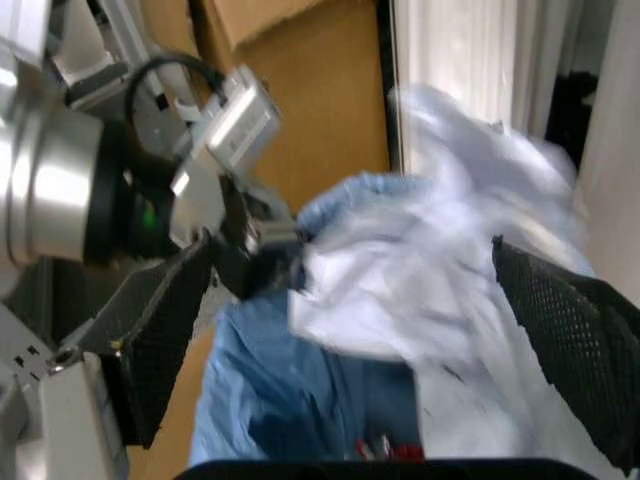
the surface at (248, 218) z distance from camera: 18.3 cm
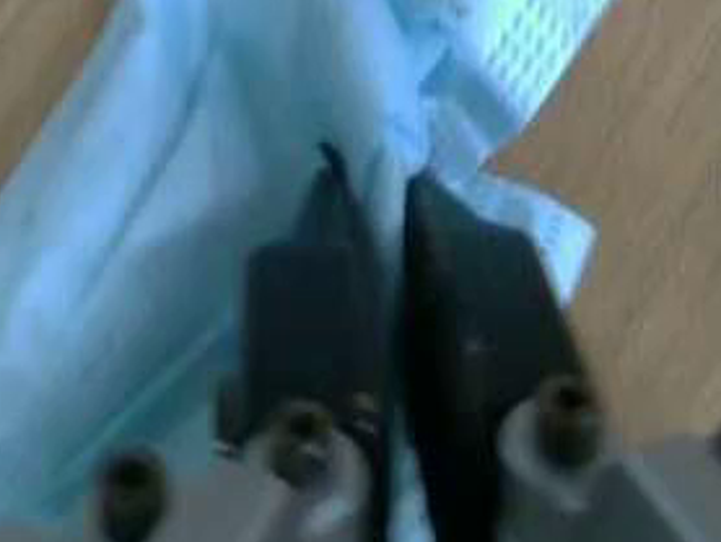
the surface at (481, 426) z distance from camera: 9.0 cm
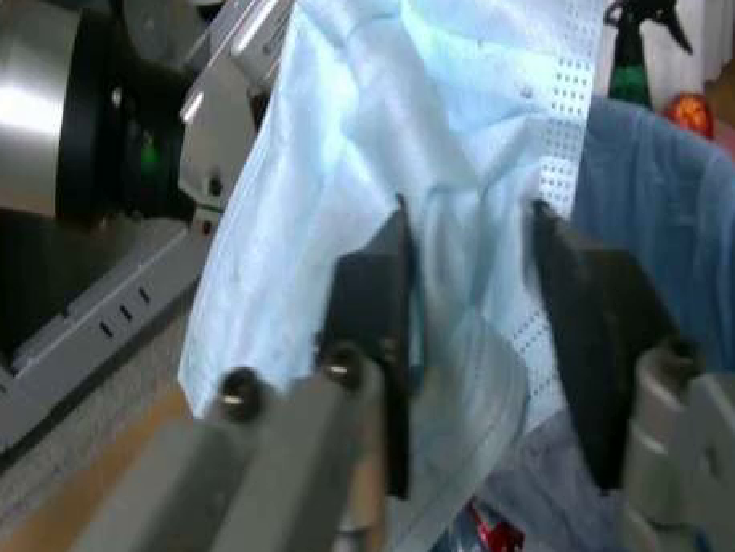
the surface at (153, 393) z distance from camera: 75.6 cm
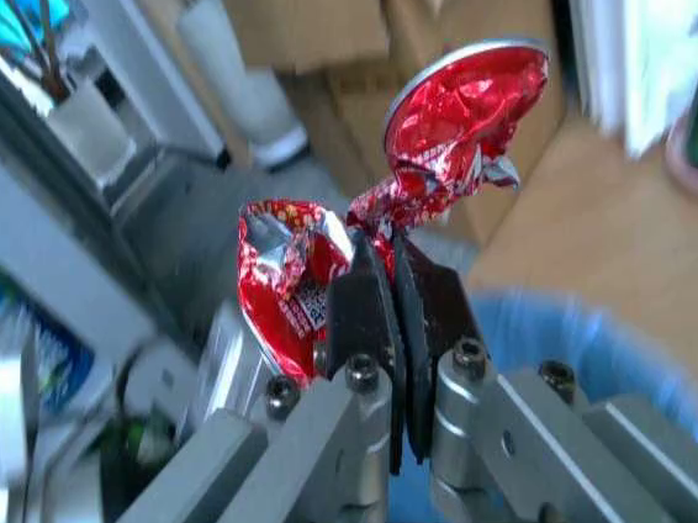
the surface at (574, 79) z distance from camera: 87.6 cm
